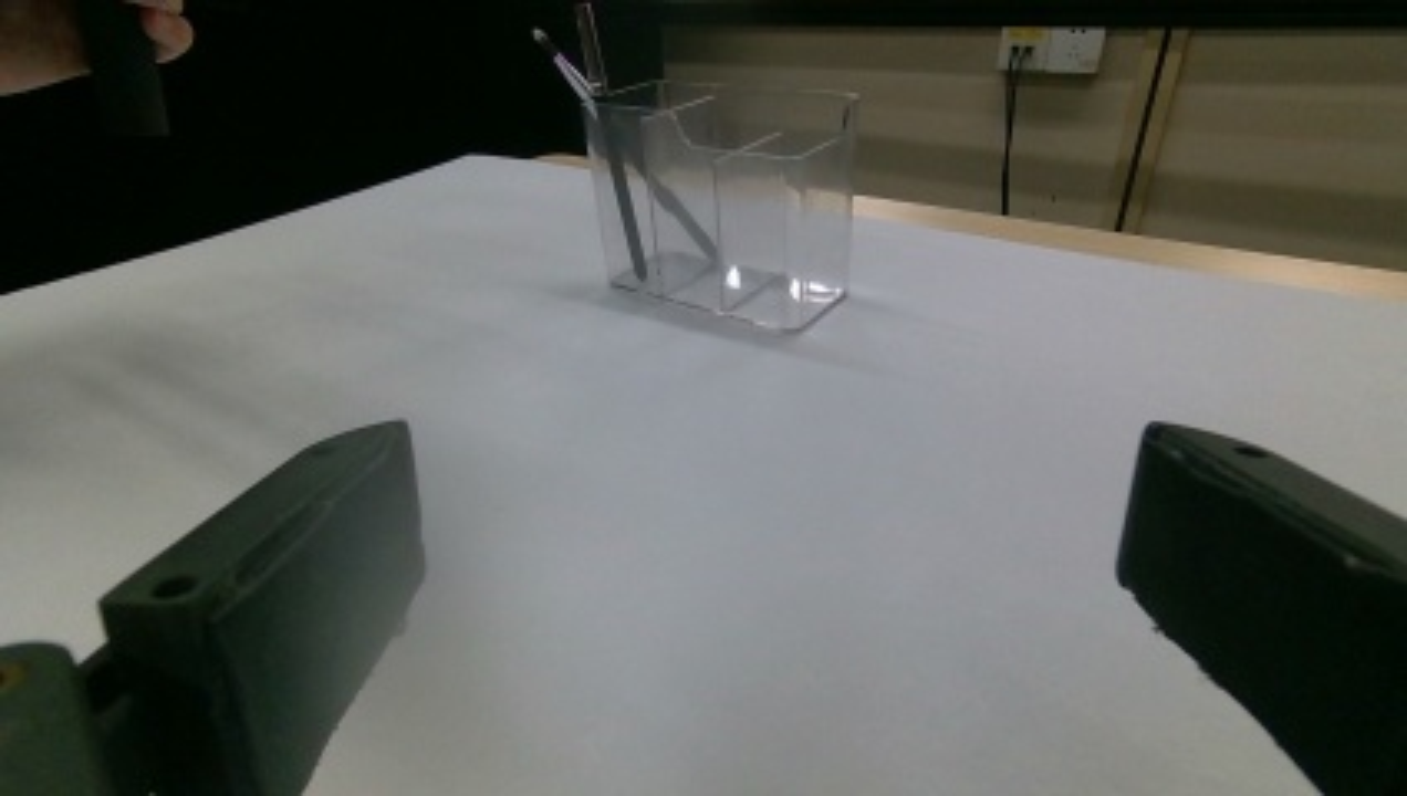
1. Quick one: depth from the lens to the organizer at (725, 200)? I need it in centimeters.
33.1
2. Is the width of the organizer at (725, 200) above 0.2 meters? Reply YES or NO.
NO
